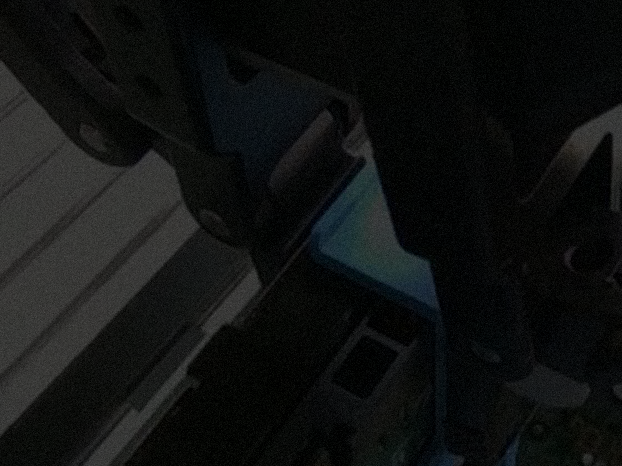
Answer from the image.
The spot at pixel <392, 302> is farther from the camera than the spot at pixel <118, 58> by 1.4 inches.
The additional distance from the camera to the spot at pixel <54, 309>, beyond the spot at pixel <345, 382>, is 13.9 inches.
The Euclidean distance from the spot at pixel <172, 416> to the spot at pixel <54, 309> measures 14.6 inches.
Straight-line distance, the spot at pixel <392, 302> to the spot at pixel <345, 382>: 0.6 inches.
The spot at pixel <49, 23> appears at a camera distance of 4.5 inches.
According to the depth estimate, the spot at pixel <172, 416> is 4.9 inches from the camera.
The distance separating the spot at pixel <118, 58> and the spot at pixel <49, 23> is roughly 0.8 inches.
